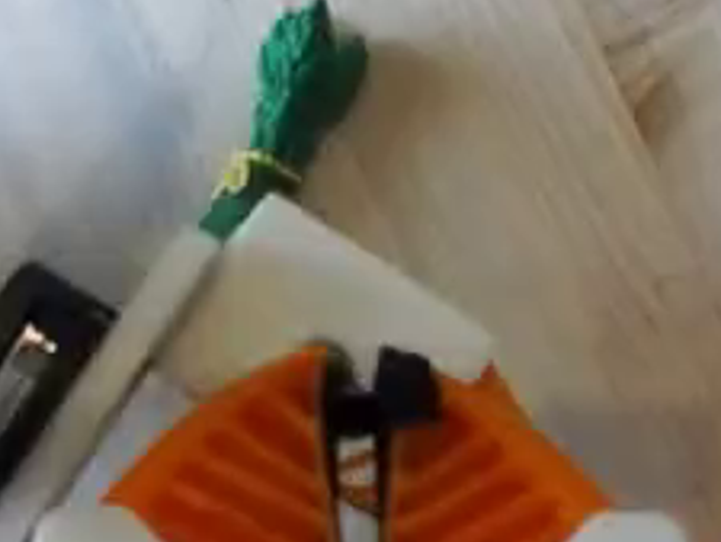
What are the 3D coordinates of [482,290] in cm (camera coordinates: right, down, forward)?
(4.1, 0.7, 40.3)

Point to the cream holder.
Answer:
(312, 296)

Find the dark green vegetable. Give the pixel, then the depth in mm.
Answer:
(302, 78), 394 mm

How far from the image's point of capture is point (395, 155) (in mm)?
411

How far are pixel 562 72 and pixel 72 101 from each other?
171mm

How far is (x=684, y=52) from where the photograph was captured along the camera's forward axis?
0.418 m

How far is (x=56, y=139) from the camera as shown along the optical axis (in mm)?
411

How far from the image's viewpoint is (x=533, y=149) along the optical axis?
412mm

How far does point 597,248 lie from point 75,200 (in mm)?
181

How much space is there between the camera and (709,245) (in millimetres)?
407

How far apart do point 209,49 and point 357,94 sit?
2.12 inches

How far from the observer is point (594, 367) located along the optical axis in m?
0.399

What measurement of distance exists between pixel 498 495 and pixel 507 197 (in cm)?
25.0

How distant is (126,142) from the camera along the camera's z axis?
1.349 ft

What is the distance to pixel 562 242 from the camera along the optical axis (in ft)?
1.334

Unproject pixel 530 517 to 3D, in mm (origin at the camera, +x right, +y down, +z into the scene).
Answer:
(24, 35, 164)
